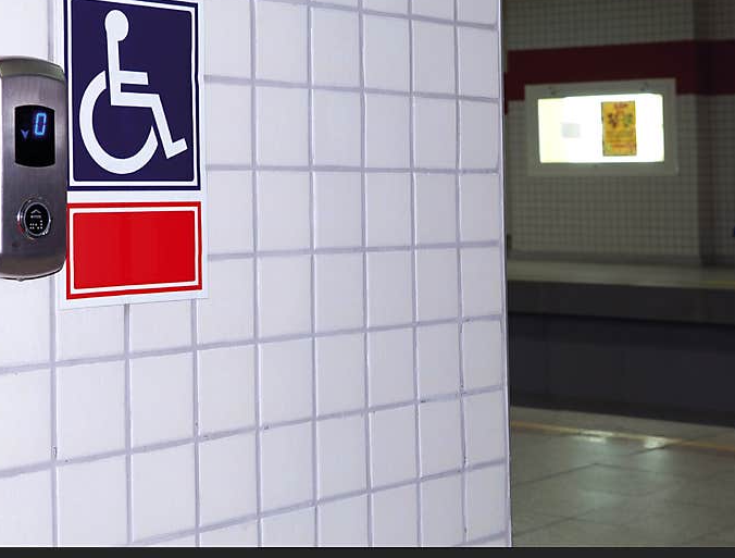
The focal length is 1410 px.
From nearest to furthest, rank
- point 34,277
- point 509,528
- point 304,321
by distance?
1. point 34,277
2. point 304,321
3. point 509,528

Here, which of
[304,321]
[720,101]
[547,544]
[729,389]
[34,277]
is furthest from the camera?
[720,101]

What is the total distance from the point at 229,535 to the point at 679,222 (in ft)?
48.3

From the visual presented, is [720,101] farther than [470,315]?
Yes

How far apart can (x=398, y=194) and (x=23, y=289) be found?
853 mm

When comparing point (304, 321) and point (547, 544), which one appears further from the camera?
point (547, 544)

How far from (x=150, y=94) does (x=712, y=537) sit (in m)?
4.13

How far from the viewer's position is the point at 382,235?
2.71 metres

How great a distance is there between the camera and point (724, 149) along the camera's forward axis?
16.6 metres

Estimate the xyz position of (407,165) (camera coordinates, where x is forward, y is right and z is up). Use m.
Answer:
(2.75, 0.08, 0.22)

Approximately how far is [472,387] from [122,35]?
42.6 inches

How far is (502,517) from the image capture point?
299cm

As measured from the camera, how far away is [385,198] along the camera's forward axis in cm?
271

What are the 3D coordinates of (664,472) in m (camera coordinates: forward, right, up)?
(7.18, 1.51, -0.99)

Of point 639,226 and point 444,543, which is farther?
point 639,226

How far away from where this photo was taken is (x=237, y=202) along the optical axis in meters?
2.45

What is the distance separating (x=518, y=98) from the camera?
60.8 ft

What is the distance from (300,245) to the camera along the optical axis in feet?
8.41

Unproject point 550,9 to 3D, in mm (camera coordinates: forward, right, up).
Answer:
(17691, 2308, 3398)

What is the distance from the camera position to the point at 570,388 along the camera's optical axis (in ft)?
39.3

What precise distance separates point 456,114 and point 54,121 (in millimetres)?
980
